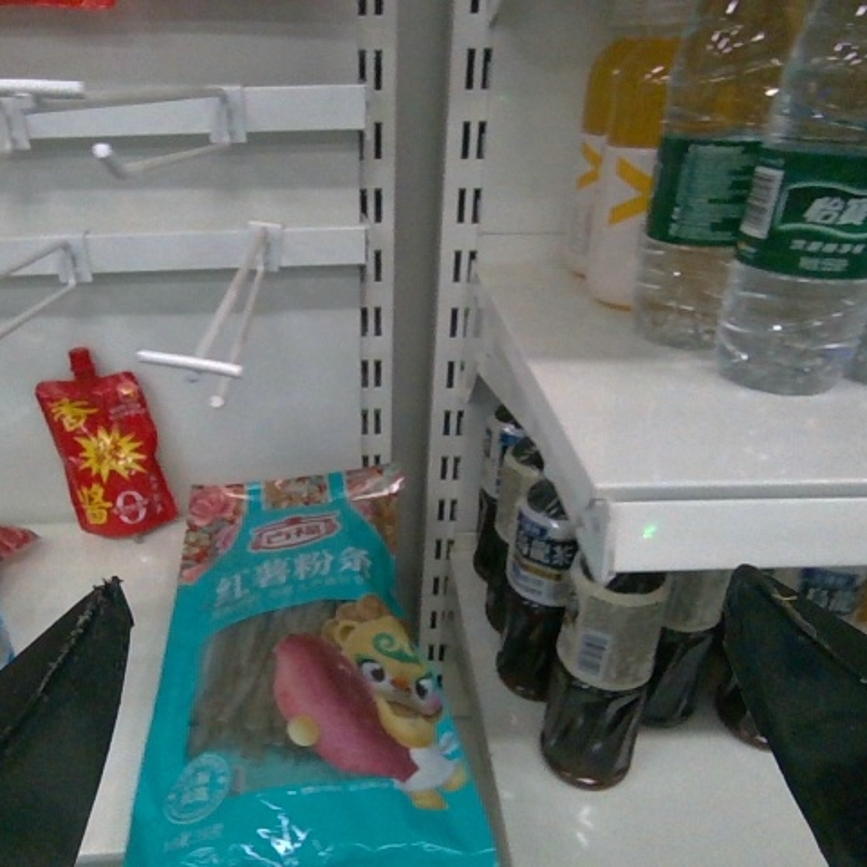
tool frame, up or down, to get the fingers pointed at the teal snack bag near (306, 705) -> Down
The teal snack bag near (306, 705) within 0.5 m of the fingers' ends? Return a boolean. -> True
